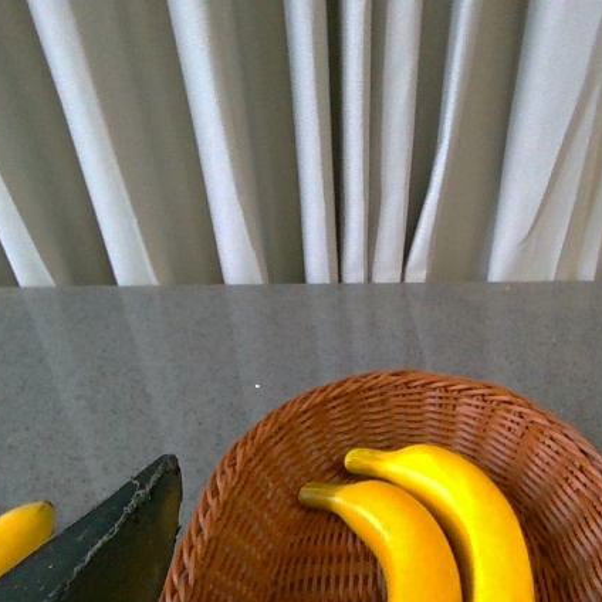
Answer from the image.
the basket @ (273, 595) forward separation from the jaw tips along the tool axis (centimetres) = 13
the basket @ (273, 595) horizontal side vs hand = left
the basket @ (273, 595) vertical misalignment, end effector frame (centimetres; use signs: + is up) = -21
